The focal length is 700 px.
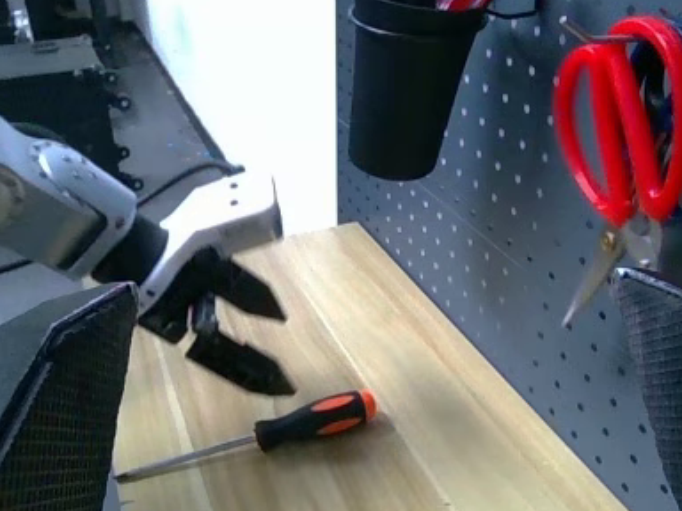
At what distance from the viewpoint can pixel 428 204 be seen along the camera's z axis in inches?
23.64

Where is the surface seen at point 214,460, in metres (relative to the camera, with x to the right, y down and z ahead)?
(-0.085, 0.137, 0.467)

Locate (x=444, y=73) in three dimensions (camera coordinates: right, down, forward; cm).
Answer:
(5.9, -10.4, 40.0)

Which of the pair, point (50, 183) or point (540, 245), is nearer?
point (50, 183)

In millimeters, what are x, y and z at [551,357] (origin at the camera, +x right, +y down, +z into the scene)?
(141, 68, 474)

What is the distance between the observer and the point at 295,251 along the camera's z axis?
0.713 meters

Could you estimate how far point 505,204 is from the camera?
484mm

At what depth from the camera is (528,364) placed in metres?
0.502

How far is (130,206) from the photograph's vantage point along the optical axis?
0.390 meters

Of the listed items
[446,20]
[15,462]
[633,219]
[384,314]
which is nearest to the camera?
[15,462]

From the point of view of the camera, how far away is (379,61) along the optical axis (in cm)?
39.8

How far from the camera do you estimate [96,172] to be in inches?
15.12

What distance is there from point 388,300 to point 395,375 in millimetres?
104

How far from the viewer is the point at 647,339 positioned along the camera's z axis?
96 mm

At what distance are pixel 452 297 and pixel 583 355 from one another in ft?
0.537

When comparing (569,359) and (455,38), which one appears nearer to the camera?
(455,38)

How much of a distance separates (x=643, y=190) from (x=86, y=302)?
26.3 cm

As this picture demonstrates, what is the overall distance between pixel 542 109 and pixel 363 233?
341 mm

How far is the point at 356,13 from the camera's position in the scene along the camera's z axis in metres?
0.398

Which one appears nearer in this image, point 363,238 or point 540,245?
point 540,245

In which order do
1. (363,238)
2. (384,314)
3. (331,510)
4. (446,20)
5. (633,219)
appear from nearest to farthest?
(633,219)
(446,20)
(331,510)
(384,314)
(363,238)

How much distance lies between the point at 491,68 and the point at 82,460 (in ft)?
1.414
